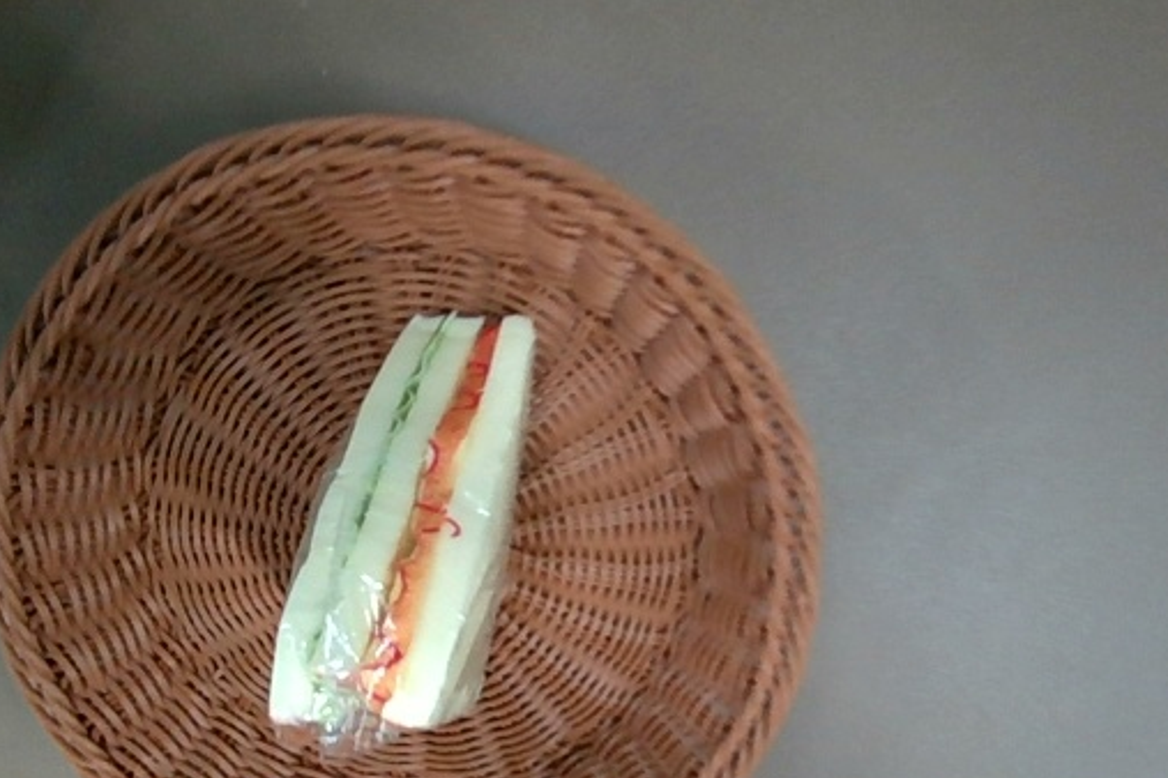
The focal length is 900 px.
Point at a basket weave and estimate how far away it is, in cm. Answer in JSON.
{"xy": [185, 376], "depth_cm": 33.6}
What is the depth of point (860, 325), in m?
0.34
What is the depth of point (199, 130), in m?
0.33
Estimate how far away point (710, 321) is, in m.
0.28
